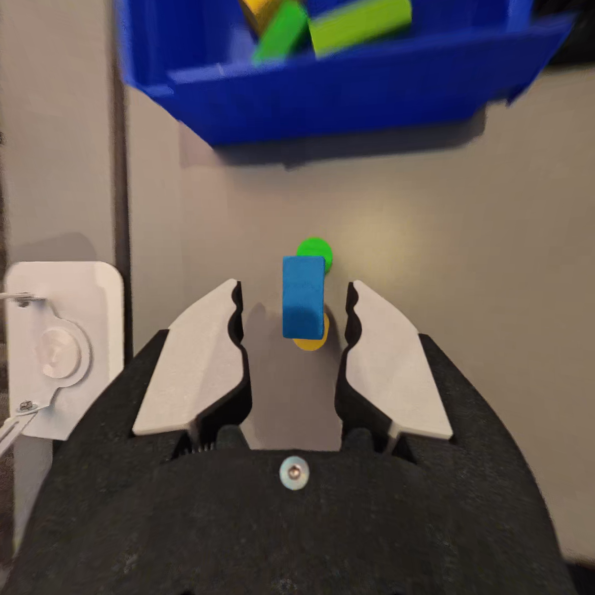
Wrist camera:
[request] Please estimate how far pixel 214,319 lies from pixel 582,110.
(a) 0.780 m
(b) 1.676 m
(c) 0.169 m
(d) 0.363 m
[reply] (d)
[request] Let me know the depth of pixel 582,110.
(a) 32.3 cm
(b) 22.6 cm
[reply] (b)
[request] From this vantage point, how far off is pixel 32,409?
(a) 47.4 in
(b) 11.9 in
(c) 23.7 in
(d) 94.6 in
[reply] (b)
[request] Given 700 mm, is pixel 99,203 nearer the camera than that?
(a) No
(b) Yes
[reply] (b)
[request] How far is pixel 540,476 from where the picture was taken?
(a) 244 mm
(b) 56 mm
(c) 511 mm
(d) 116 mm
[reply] (a)
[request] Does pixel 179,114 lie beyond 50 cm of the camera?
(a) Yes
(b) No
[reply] (b)
